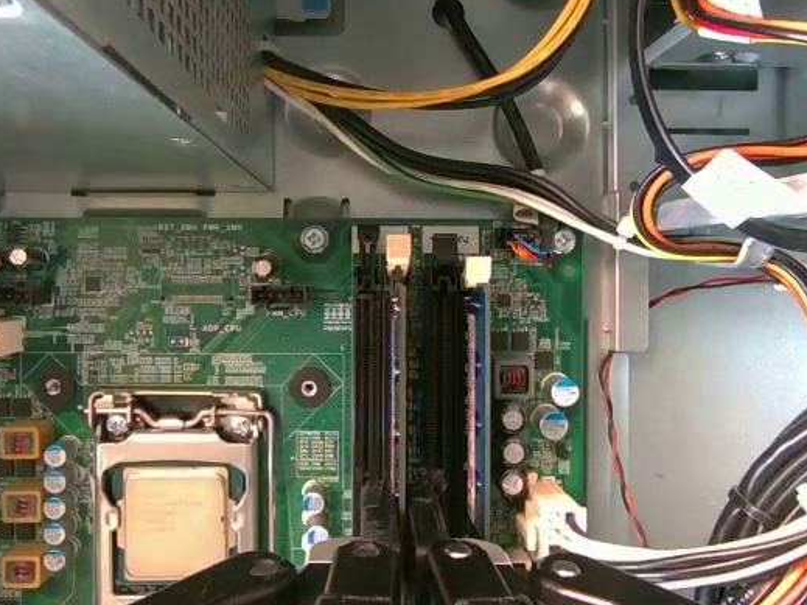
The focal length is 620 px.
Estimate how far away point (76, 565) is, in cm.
17.8
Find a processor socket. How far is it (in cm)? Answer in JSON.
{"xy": [182, 506], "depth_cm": 17.4}
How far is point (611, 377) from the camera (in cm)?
19.0
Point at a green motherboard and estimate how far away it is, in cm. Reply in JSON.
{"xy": [216, 324], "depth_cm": 18.0}
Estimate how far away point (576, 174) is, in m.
0.19
